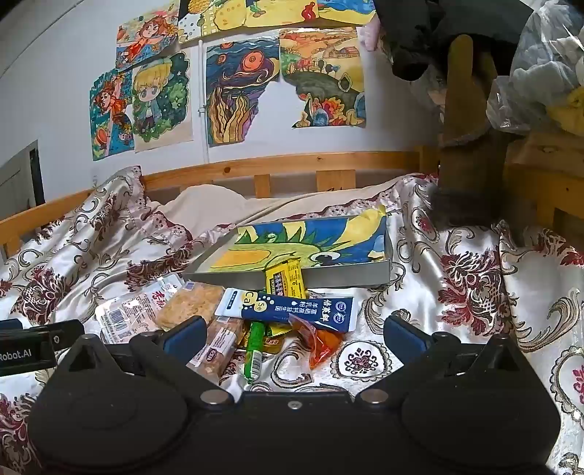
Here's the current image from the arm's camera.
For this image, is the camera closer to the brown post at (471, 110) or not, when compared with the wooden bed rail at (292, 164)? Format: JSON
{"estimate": true}

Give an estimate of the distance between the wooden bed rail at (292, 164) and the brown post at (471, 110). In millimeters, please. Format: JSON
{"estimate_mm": 542}

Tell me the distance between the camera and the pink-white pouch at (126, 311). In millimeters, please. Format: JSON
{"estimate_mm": 344}

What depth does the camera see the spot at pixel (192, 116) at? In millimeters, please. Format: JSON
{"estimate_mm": 808}

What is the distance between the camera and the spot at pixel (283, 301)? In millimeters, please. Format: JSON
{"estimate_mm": 323}

